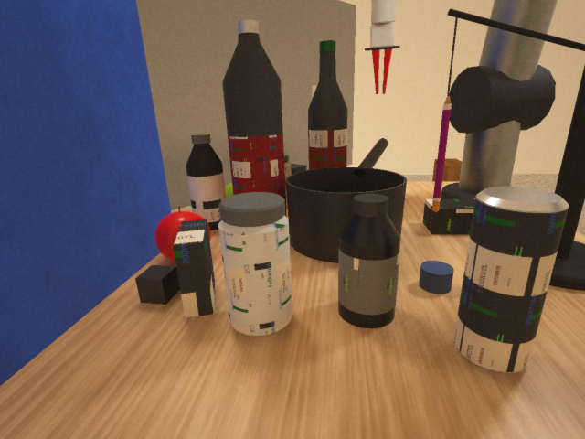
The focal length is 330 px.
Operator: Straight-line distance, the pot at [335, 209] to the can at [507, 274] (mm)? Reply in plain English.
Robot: The distance is about 210 millimeters.
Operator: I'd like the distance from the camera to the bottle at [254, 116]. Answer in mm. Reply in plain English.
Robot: It's about 471 millimeters away.
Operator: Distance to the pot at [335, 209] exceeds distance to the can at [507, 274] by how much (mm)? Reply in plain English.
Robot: Depth difference is 183 millimeters.
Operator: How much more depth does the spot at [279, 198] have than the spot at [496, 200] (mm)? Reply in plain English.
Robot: Approximately 66 millimeters.
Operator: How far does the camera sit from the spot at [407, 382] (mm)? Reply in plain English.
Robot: The camera is 243 millimeters from the spot at [407, 382].
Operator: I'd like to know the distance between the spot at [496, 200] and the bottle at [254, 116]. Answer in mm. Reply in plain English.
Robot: Around 345 millimeters.
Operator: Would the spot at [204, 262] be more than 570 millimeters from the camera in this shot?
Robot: no
